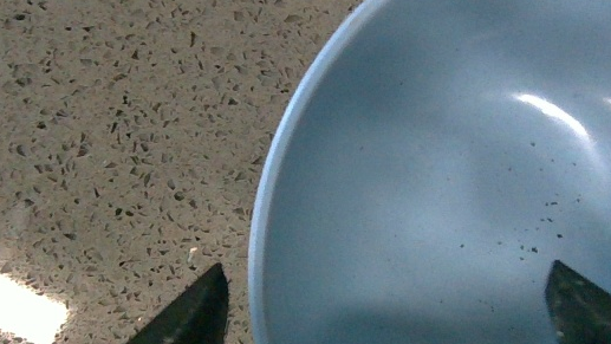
- forward reach from fingertips to the blue bowl at (505, 118): 47mm.
- hand lateral shift for the blue bowl at (505, 118): Right: 39mm.
- in-hand camera vertical offset from the gripper's centerline to the blue bowl at (505, 118): Up: 17mm.
